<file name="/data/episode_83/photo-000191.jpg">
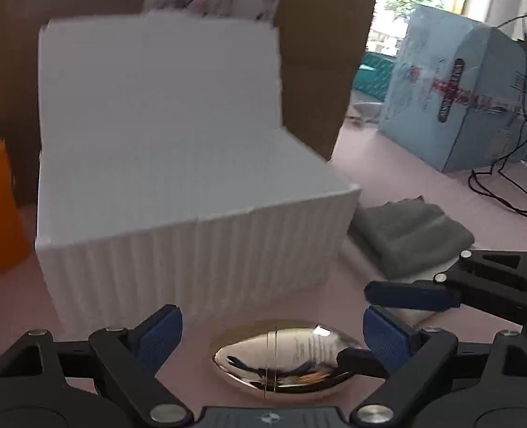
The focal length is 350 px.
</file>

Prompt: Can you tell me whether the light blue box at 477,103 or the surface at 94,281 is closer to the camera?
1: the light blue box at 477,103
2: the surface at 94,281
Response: 2

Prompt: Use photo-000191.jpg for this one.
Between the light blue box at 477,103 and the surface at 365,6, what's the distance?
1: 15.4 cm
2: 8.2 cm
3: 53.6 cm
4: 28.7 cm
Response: 4

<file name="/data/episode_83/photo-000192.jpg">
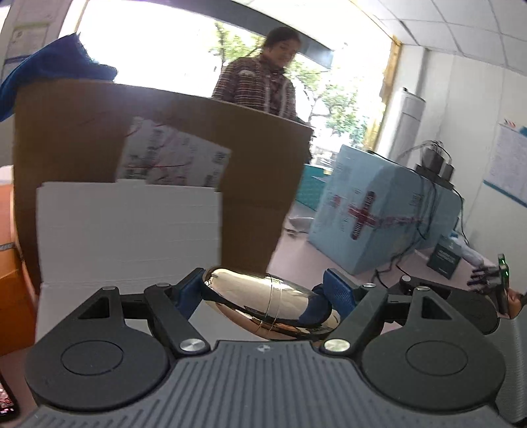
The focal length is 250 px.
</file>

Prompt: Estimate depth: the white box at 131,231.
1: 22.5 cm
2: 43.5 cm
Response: 1

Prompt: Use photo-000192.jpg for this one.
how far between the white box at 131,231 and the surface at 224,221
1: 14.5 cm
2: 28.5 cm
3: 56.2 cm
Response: 1

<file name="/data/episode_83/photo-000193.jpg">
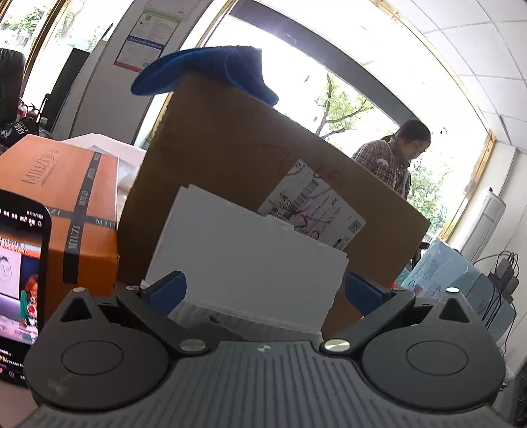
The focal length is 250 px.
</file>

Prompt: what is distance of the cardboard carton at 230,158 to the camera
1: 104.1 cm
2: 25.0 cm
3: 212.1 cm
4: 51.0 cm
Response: 2

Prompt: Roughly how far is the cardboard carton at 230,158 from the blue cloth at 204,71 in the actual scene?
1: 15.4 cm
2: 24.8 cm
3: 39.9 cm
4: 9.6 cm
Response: 4

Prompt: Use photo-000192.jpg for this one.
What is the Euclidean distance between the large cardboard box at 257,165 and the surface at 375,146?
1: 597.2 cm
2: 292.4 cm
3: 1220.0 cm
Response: 2

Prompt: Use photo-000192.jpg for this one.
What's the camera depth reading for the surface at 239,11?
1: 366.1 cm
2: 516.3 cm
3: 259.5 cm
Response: 3

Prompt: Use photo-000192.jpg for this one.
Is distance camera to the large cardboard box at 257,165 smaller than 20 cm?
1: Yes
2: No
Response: 2

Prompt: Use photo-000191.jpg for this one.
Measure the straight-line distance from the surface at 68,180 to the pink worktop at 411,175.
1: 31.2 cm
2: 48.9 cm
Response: 2

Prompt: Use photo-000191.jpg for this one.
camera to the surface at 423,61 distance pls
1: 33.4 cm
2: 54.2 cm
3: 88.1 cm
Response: 2

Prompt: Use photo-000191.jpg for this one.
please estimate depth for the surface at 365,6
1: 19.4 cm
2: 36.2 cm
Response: 2

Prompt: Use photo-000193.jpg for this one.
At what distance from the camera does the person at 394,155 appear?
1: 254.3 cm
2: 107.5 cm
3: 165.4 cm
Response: 2

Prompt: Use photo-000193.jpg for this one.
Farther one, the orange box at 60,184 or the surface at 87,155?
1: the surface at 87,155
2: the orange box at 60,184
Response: 1

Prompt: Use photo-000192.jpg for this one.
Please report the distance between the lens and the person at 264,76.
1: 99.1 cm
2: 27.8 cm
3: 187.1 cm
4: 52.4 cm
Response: 1

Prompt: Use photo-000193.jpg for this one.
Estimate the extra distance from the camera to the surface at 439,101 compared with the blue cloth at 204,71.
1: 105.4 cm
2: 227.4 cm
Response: 2

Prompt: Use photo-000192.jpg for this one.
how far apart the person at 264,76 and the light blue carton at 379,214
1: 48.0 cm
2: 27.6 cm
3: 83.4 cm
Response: 3

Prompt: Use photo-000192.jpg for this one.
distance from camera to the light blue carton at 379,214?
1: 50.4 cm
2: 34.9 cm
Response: 1

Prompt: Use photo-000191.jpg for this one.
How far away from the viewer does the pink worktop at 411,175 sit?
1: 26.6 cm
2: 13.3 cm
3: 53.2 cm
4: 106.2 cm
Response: 3

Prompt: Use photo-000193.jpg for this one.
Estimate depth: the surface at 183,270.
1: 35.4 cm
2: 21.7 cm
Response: 2

